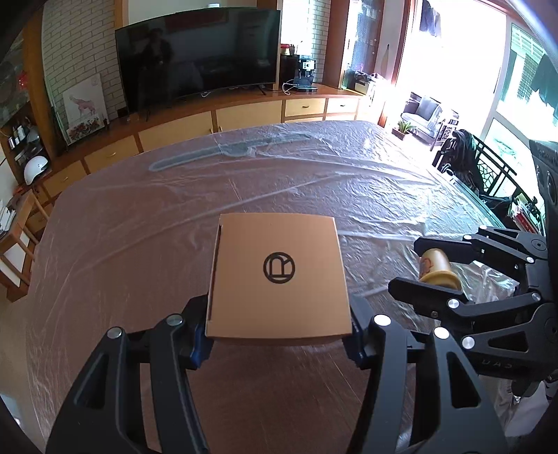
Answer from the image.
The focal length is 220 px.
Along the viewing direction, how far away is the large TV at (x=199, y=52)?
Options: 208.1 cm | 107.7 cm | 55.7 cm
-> 107.7 cm
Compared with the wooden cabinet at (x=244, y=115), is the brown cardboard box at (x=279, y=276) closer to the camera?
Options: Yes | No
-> Yes
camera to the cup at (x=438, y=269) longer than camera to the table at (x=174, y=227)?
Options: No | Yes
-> No
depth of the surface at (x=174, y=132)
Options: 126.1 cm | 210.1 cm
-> 126.1 cm
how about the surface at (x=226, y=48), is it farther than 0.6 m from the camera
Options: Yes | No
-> Yes
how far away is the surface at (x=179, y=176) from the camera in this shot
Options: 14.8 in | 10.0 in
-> 10.0 in
